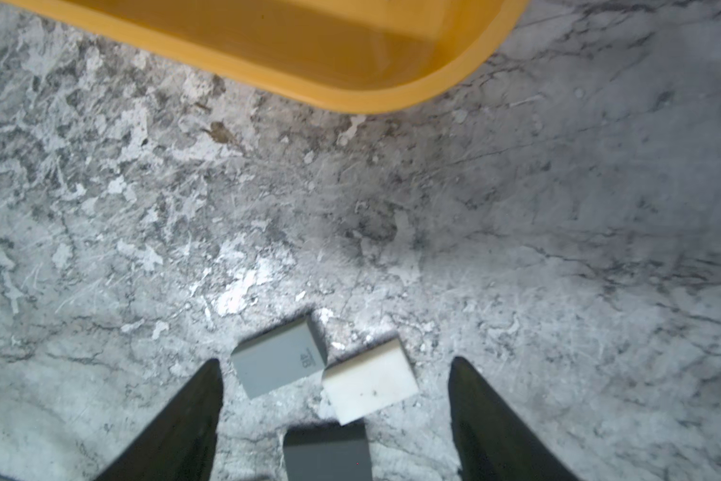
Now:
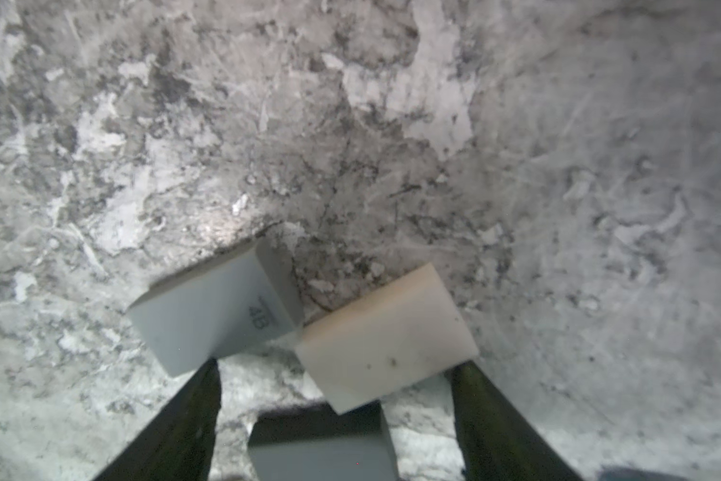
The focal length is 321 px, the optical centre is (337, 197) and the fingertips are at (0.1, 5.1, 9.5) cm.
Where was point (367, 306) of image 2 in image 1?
[363, 360]
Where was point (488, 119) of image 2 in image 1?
[427, 269]
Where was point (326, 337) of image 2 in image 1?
[340, 375]
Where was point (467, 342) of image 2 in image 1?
[415, 386]
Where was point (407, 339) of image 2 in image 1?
[383, 380]
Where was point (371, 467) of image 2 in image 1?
[357, 463]
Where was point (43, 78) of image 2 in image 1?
[210, 220]
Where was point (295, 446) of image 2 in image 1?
[313, 446]
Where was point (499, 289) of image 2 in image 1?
[432, 357]
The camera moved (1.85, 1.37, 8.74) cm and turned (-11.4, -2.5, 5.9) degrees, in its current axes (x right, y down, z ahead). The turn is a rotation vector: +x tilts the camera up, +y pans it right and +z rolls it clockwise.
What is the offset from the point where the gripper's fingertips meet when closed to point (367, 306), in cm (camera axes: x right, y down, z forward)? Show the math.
Same point in image 1: (363, 360)
Lens distortion: small, but non-square pixels can throw off triangulation
Estimated depth ≈ 8.6 cm
Right of the camera ≈ 0.8 cm
Down from the camera ≈ 2.7 cm
From the fingertips = (right, down, depth) − fingertips = (0.8, 2.7, 8.6) − (0.1, 5.1, 9.5) = (0.7, -2.4, -0.9) cm
Between the fingers? no
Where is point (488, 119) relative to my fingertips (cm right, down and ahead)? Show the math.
Same point in image 1: (427, 269)
Lens distortion: small, but non-square pixels can throw off triangulation
Estimated depth ≈ 7.7 cm
Right of the camera = (x − centre x) × depth ÷ focal length = (488 − 337) × 7.7 ÷ 321 = 3.6 cm
Down from the camera = (y − centre y) × depth ÷ focal length = (119 − 197) × 7.7 ÷ 321 = -1.9 cm
From the fingertips = (right, down, depth) − fingertips = (3.6, -1.9, 7.7) − (0.1, 5.1, 9.5) = (3.5, -7.0, -1.8) cm
Between the fingers? no
